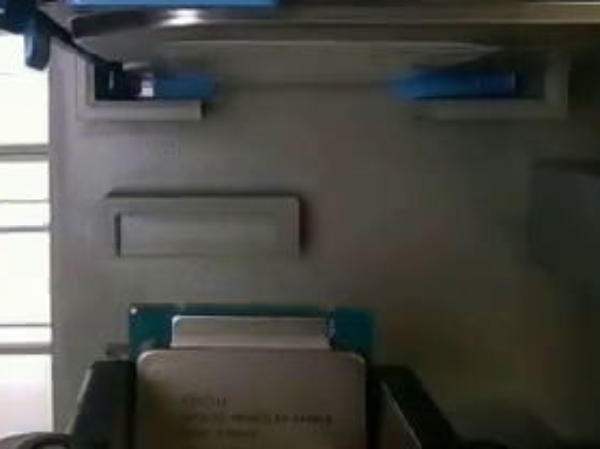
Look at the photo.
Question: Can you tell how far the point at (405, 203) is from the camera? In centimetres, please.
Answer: 26.1 cm.

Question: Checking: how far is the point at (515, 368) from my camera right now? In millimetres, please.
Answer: 271 mm.

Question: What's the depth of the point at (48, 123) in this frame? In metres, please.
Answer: 0.254 m.

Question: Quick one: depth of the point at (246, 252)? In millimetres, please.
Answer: 250 mm.

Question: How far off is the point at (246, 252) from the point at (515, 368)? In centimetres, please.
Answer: 9.0 cm.

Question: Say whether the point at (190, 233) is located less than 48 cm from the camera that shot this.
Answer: Yes.

